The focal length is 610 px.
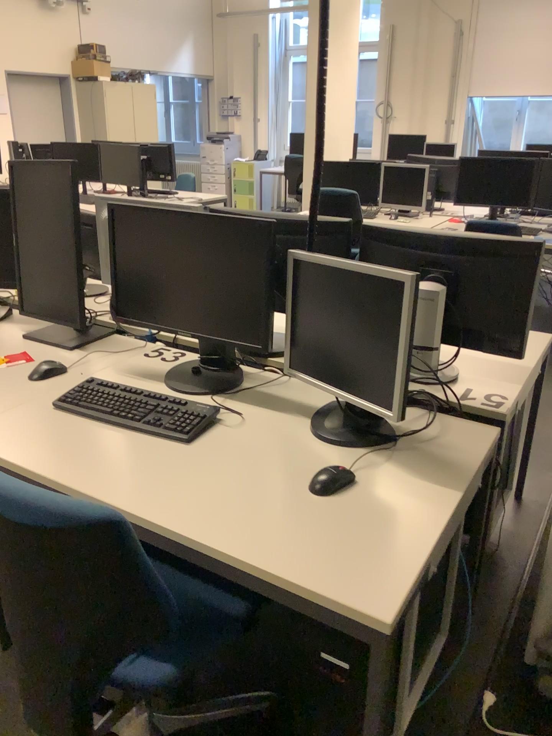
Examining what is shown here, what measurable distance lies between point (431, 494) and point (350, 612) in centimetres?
39

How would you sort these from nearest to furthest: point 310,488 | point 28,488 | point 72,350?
point 28,488, point 310,488, point 72,350

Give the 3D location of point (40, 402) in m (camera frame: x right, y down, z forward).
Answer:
(-0.67, 0.12, 1.75)

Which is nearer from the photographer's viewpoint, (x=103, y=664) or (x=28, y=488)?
(x=28, y=488)

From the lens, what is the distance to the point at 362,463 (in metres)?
1.46

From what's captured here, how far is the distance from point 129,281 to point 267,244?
1.56 ft

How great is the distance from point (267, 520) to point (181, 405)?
55 cm

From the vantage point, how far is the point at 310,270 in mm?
1540

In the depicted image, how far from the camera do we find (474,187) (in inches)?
182

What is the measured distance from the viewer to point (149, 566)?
1.04 m

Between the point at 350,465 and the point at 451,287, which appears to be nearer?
the point at 350,465

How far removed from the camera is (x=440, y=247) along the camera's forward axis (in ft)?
6.13

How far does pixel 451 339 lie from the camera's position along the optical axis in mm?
1952

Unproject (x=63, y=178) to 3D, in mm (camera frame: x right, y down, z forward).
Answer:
(-705, -605, 2033)

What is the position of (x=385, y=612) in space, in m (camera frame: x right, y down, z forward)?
(0.19, 0.42, 1.02)

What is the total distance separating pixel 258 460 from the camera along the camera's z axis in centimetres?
145

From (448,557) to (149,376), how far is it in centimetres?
103

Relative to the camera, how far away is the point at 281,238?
1.73m

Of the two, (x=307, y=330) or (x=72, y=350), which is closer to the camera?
(x=307, y=330)

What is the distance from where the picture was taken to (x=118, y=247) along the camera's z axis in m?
1.84

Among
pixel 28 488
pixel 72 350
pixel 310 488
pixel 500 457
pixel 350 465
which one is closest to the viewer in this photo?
pixel 28 488

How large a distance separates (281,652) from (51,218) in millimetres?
1592

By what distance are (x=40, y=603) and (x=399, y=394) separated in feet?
2.79
